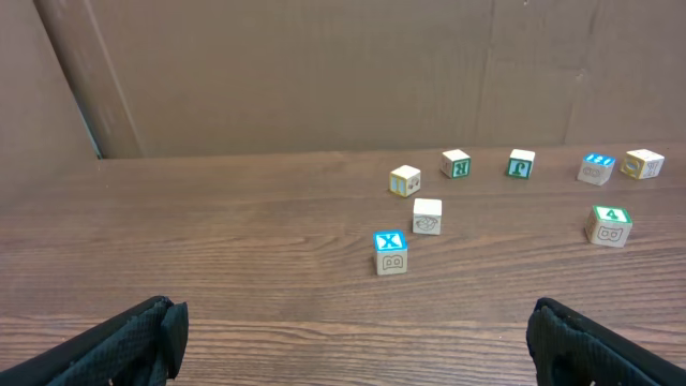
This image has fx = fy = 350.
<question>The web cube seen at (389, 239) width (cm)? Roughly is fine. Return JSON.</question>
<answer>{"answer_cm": 3}</answer>
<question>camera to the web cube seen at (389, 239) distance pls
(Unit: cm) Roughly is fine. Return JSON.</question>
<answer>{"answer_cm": 35}</answer>
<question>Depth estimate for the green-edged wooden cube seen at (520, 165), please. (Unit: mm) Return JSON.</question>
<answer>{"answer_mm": 492}</answer>
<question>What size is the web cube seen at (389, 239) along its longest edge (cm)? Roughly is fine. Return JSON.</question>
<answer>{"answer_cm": 4}</answer>
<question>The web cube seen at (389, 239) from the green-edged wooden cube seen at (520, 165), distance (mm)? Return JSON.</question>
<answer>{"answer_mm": 265}</answer>
